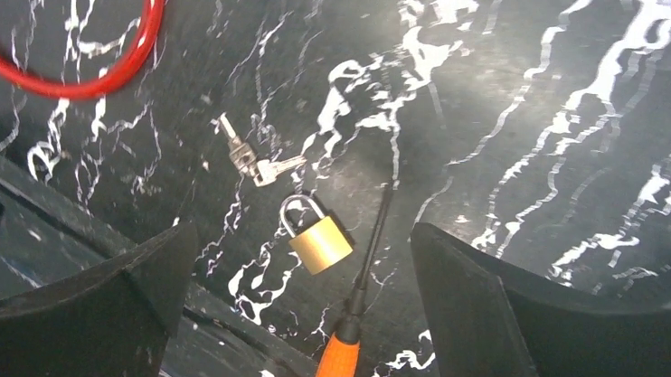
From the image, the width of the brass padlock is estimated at 4cm.
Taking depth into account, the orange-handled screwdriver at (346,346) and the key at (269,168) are 14cm apart.
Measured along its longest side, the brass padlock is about 6cm.
